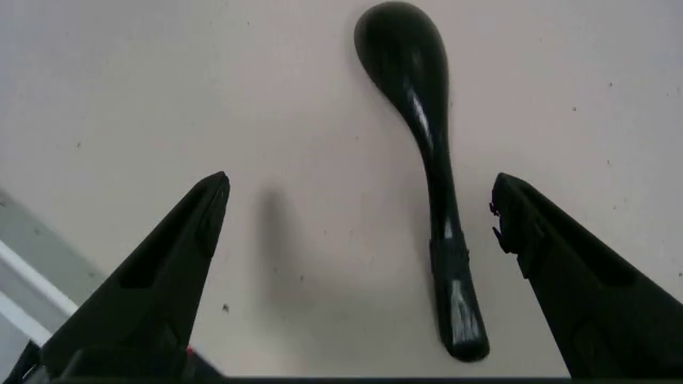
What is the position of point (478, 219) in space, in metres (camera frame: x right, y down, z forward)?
(0.068, 0.013, 0.167)

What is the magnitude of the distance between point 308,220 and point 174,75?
9.8cm

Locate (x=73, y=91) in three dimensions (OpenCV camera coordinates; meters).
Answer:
(-0.128, -0.049, 0.167)

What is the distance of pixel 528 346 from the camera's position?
0.159m

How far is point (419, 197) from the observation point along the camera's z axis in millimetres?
167

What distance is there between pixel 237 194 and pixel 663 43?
24.9 cm

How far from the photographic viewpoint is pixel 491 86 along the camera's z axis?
0.180 metres

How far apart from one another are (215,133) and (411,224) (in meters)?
0.104

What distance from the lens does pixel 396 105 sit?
15.7 cm

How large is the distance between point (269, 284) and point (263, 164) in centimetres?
5.6

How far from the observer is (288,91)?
0.173 meters

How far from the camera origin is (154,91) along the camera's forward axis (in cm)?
16.9

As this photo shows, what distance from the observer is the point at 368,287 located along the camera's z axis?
159 mm

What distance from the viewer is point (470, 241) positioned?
0.542ft

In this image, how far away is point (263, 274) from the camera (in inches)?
6.19

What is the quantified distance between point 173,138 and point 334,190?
8.1 cm

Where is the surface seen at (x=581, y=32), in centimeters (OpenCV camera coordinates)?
(13.6, -8.9, 19.1)

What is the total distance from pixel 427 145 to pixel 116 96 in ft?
0.489
